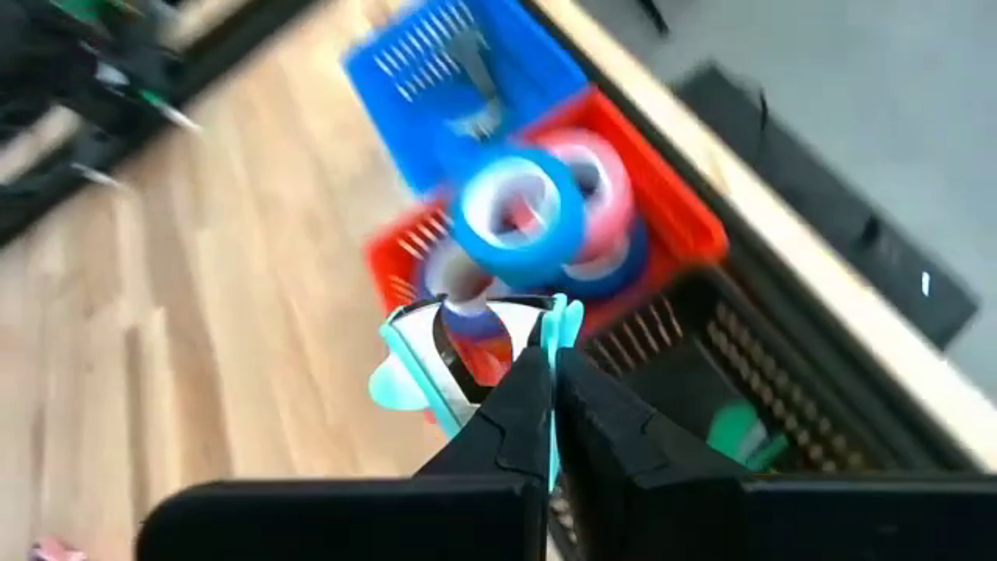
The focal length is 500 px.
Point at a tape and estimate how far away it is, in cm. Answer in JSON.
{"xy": [524, 254], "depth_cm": 21.7}
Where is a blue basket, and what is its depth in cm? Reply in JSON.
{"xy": [416, 92], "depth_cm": 38.3}
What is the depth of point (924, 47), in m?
1.13
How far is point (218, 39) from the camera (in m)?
0.53
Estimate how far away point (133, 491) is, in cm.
34.9
